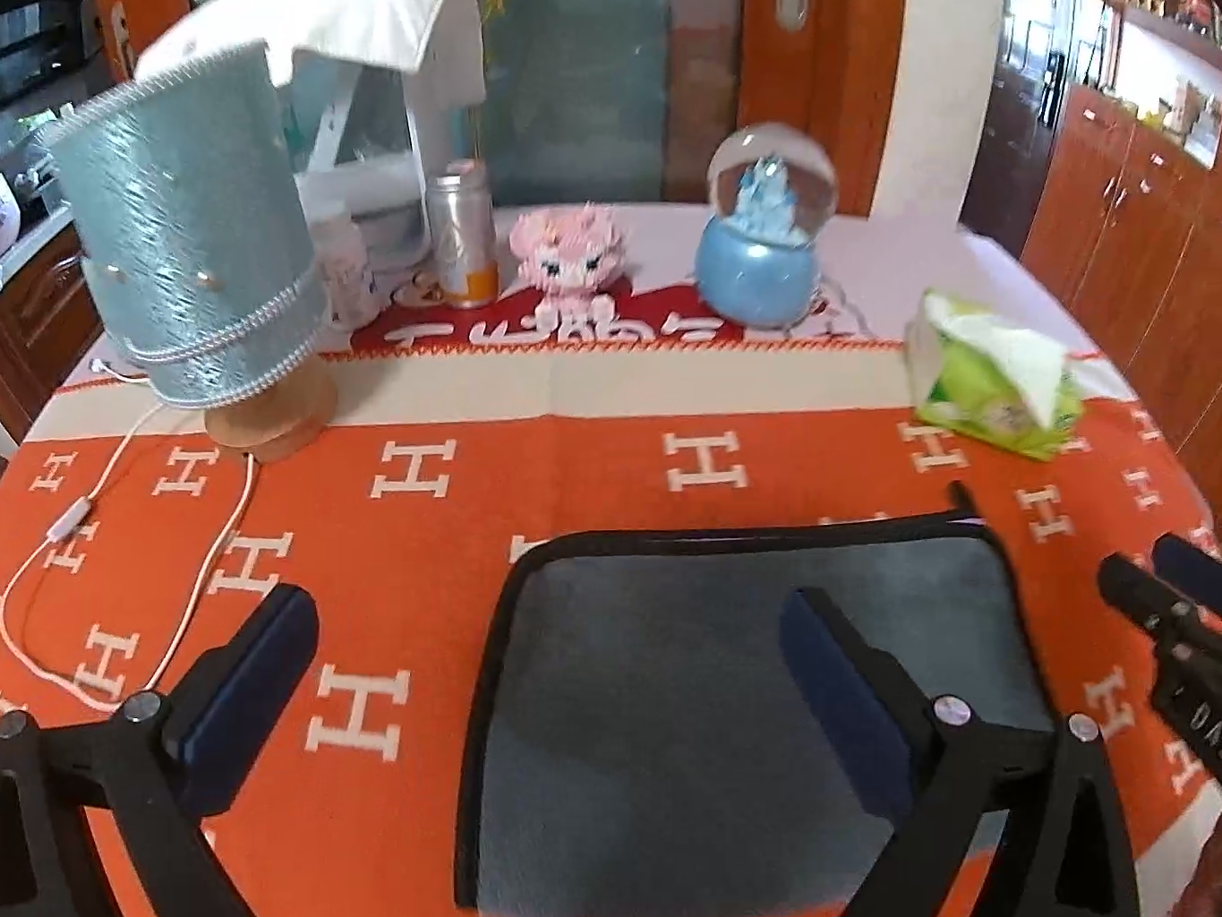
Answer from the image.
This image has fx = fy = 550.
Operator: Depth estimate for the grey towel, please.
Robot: 20.5 centimeters.
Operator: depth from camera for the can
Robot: 39.8 centimeters.
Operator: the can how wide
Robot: 5.0 centimeters.
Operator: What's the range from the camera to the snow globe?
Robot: 36.6 centimeters.
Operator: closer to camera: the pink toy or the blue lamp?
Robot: The blue lamp.
